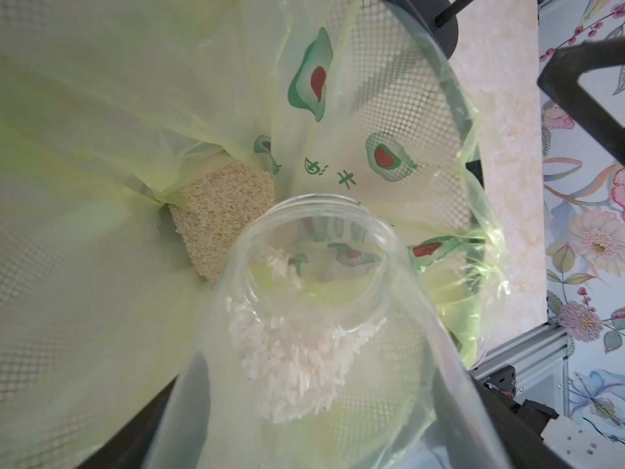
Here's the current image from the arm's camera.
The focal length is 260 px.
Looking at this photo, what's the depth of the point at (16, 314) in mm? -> 117 millimetres
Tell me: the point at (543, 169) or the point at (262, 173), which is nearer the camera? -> the point at (262, 173)
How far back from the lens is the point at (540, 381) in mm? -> 634 millimetres
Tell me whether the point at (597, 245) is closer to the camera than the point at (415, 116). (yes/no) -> no
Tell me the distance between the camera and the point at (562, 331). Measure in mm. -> 637 millimetres
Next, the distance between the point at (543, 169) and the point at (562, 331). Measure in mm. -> 385 millimetres
